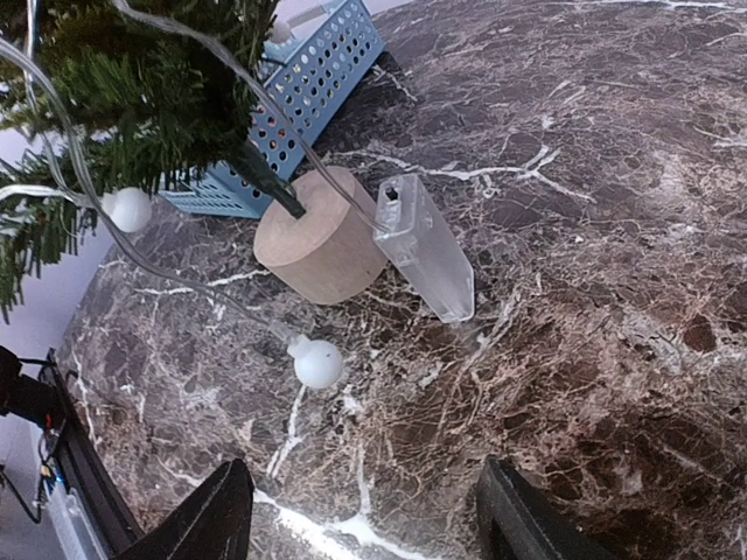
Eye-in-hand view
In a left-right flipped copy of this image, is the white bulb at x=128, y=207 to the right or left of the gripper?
right
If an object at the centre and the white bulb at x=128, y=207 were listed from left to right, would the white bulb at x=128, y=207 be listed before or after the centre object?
before
